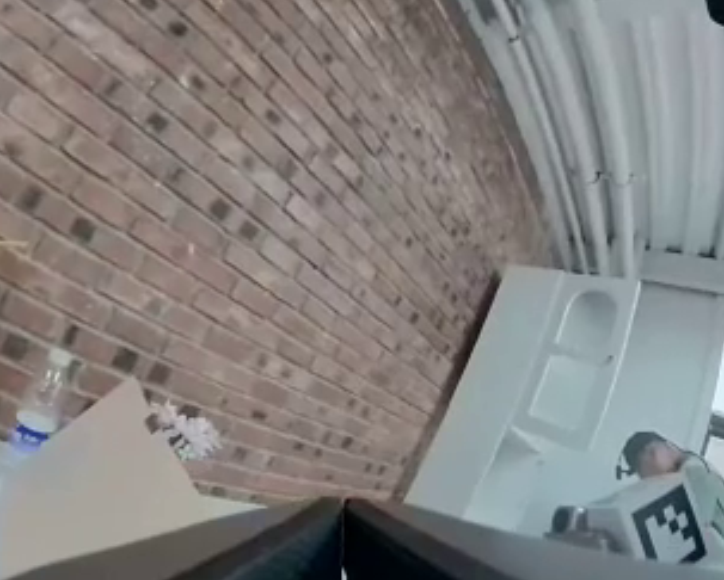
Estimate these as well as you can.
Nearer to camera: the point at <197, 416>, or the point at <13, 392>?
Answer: The point at <13, 392> is closer to the camera.
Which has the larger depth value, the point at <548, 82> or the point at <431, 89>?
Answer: That's the point at <548, 82>.
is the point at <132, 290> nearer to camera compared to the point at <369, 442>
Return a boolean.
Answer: true
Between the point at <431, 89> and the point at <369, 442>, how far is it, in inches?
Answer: Approximately 47.7 in.
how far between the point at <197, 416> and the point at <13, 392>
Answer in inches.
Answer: I get 14.8 in.
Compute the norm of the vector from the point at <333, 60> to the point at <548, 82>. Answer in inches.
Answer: It comes to 42.5 in.
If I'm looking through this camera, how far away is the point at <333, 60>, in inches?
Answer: 33.5 in or so.
